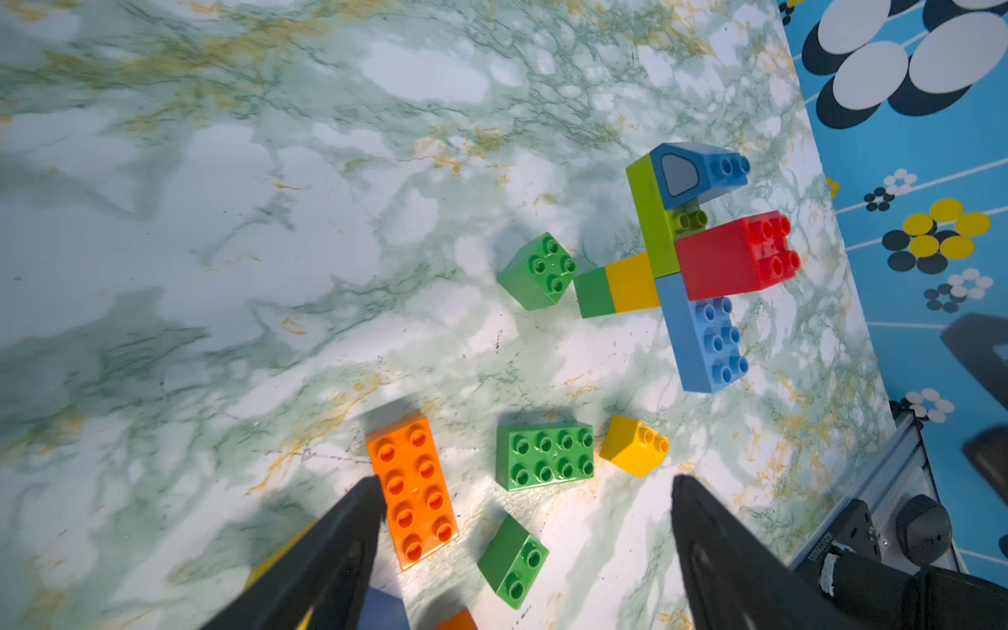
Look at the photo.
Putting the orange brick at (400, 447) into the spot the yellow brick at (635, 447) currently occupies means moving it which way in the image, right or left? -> Right.
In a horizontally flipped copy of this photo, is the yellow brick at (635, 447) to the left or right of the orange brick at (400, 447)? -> Left.
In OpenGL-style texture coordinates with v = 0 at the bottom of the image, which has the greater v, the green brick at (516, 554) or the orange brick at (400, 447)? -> The orange brick.
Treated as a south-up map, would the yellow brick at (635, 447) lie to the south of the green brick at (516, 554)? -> Yes.
